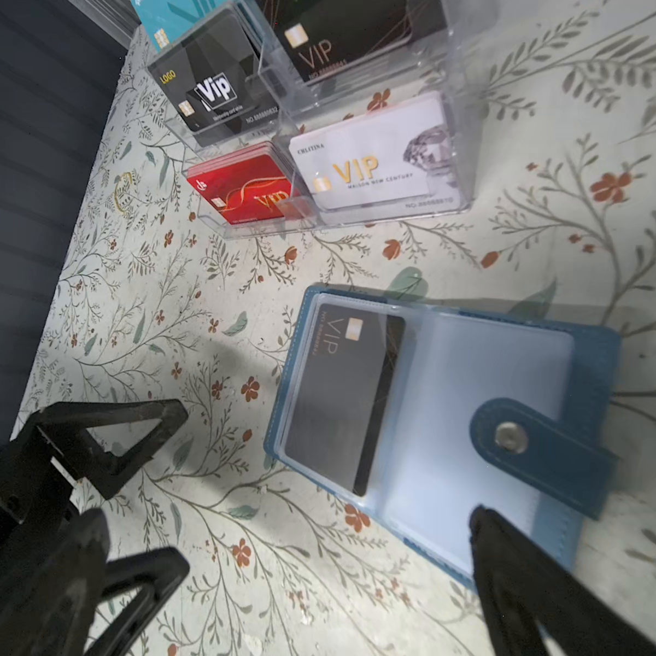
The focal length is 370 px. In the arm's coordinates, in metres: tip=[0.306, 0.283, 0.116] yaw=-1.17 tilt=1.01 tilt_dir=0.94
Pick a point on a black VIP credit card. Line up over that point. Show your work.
Black VIP credit card: pixel (352, 358)
Where the gripper would land: (420, 502)
Offset right in the image ≈ -0.028 m
Offset up in the image ≈ 0.064 m
Image right, in the arm's axes = (cos(yaw), sin(yaw)) = (cos(-1.17), sin(-1.17)) = (0.390, -0.921)
Image up, in the arm's axes = (-sin(yaw), cos(yaw)) = (0.921, 0.390)
Move = offset right × image right + offset up × image up = -0.028 × (0.390, -0.921) + 0.064 × (0.921, 0.390) = (0.048, 0.051) m
New position = tip + move = (0.306, 0.283) + (0.048, 0.051) = (0.354, 0.334) m
Length of the move = √(0.048² + 0.051²) = 0.070 m
Lined up before moving (within 0.02 m)? 0.070 ≥ 0.02, so no
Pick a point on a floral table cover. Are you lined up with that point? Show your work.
Floral table cover: pixel (651, 222)
Where the gripper would land: (420, 502)
Offset right in the image ≈ 0.101 m
Offset up in the image ≈ 0.097 m
Image right, in the arm's axes = (cos(yaw), sin(yaw)) = (cos(-1.17), sin(-1.17)) = (0.390, -0.921)
Image up, in the arm's axes = (-sin(yaw), cos(yaw)) = (0.921, 0.390)
Move = offset right × image right + offset up × image up = 0.101 × (0.390, -0.921) + 0.097 × (0.921, 0.390) = (0.129, -0.055) m
New position = tip + move = (0.306, 0.283) + (0.129, -0.055) = (0.435, 0.228) m
Length of the move = √(0.129² + (-0.055)²) = 0.140 m
Lined up (within 0.02 m)? 0.140 ≥ 0.02, so no
